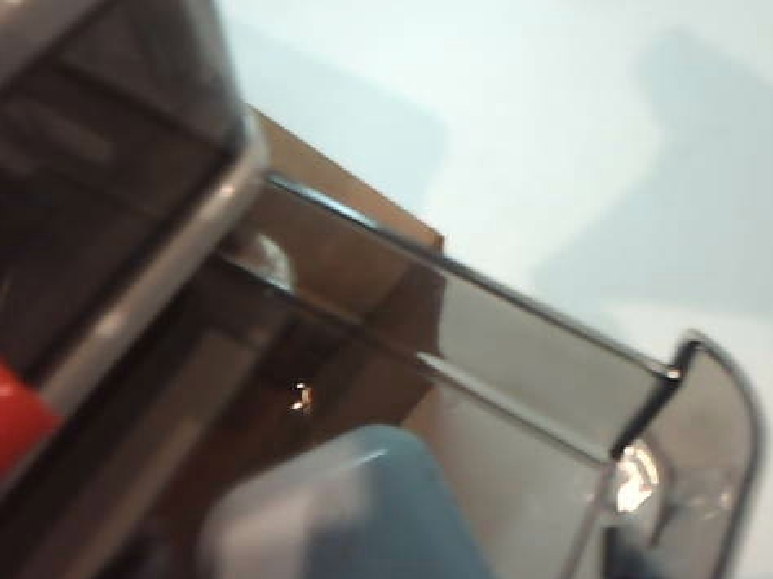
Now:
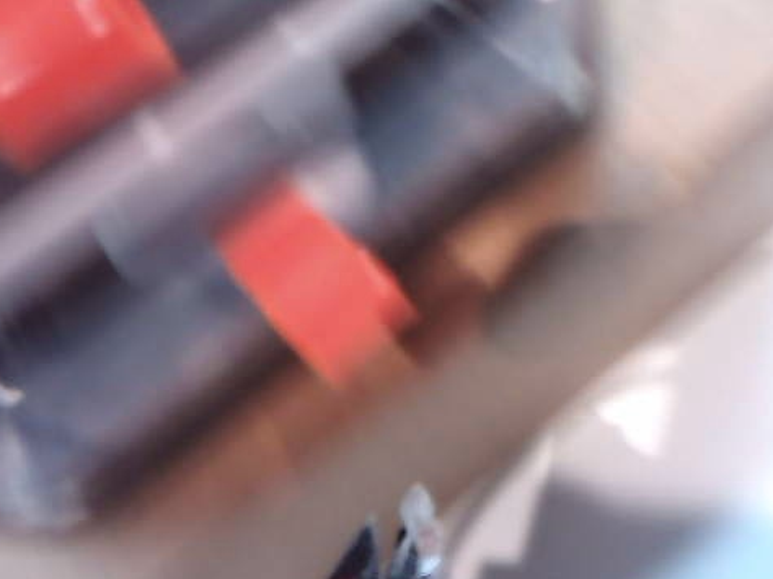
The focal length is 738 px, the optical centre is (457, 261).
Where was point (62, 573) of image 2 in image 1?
out of view
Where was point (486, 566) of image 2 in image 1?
out of view
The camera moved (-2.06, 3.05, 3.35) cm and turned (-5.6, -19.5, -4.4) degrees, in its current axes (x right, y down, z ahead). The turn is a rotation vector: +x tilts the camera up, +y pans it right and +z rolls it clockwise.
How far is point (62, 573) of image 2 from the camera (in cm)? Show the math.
Same point in image 1: out of view, so can't triangulate
Estimated depth ≈ 12.2 cm
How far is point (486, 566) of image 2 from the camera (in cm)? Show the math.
Same point in image 1: out of view, so can't triangulate
Estimated depth ≈ 19.4 cm
